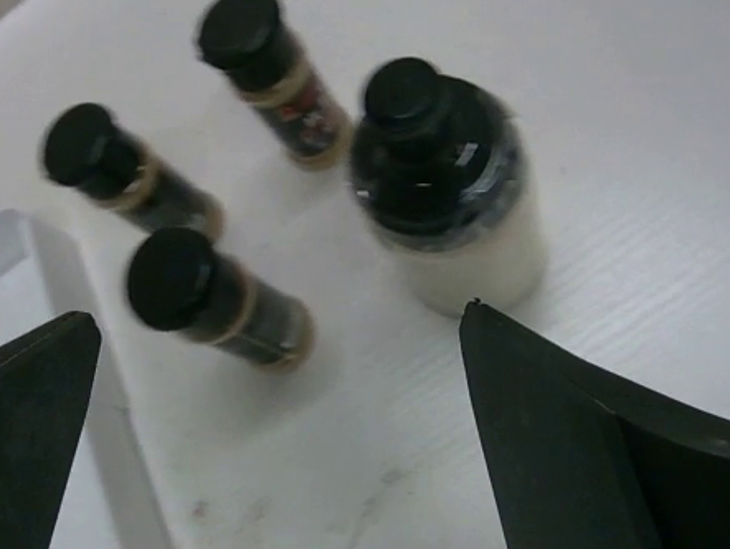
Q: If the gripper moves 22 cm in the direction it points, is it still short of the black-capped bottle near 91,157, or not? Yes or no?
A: No.
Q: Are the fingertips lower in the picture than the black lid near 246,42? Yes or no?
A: Yes.
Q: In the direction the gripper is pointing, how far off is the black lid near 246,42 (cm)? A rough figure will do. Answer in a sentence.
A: The axial distance from the jaws to the black lid near 246,42 is 15 cm.
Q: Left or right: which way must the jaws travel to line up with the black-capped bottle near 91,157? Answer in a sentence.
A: To reach the black-capped bottle near 91,157, the hand has to go left.
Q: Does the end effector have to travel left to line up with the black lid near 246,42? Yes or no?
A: Yes.
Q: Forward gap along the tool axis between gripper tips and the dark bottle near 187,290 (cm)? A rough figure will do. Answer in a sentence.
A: Depth-wise, along the approach, the dark bottle near 187,290 lies in front of the fingers by 6 cm.
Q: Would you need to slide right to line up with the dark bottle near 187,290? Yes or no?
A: No.
